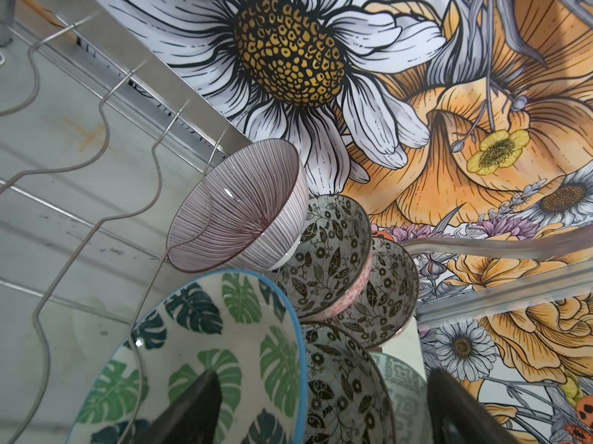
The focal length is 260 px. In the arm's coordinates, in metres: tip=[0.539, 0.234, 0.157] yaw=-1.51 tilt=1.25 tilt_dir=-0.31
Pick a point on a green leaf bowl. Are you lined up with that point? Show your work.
Green leaf bowl: pixel (209, 342)
Going straight down, the gripper lands at: (299, 387)
Offset right in the image ≈ -0.002 m
Offset up in the image ≈ 0.028 m
Image right, in the arm's axes = (cos(yaw), sin(yaw)) = (cos(-1.51), sin(-1.51)) = (0.061, -0.998)
Image up, in the arm's axes = (-sin(yaw), cos(yaw)) = (0.998, 0.061)
Move = offset right × image right + offset up × image up = -0.002 × (0.061, -0.998) + 0.028 × (0.998, 0.061) = (0.028, 0.004) m
Target = tip + move = (0.539, 0.234) + (0.028, 0.004) = (0.567, 0.238) m
Distance to move = √(0.028² + 0.004²) = 0.028 m
Lined up (within 0.02 m)? 0.028 ≥ 0.02, so no
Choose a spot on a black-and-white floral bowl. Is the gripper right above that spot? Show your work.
Black-and-white floral bowl: pixel (346, 391)
Going straight down, the gripper lands at: (299, 387)
Offset right in the image ≈ 0.093 m
Offset up in the image ≈ 0.009 m
Image right, in the arm's axes = (cos(yaw), sin(yaw)) = (cos(-1.51), sin(-1.51)) = (0.061, -0.998)
Image up, in the arm's axes = (-sin(yaw), cos(yaw)) = (0.998, 0.061)
Move = offset right × image right + offset up × image up = 0.093 × (0.061, -0.998) + 0.009 × (0.998, 0.061) = (0.015, -0.092) m
Target = tip + move = (0.539, 0.234) + (0.015, -0.092) = (0.554, 0.142) m
Distance to move = √(0.015² + (-0.092)²) = 0.093 m
Lined up (within 0.02 m)? 0.093 ≥ 0.02, so no
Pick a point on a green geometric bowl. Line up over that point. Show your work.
Green geometric bowl: pixel (406, 391)
Going straight down, the gripper lands at: (299, 387)
Offset right in the image ≈ 0.152 m
Offset up in the image ≈ 0.013 m
Image right, in the arm's axes = (cos(yaw), sin(yaw)) = (cos(-1.51), sin(-1.51)) = (0.061, -0.998)
Image up, in the arm's axes = (-sin(yaw), cos(yaw)) = (0.998, 0.061)
Move = offset right × image right + offset up × image up = 0.152 × (0.061, -0.998) + 0.013 × (0.998, 0.061) = (0.022, -0.151) m
Target = tip + move = (0.539, 0.234) + (0.022, -0.151) = (0.561, 0.083) m
Distance to move = √(0.022² + (-0.151)²) = 0.153 m
Lined up to begin with (within 0.02 m)? 0.153 ≥ 0.02, so no
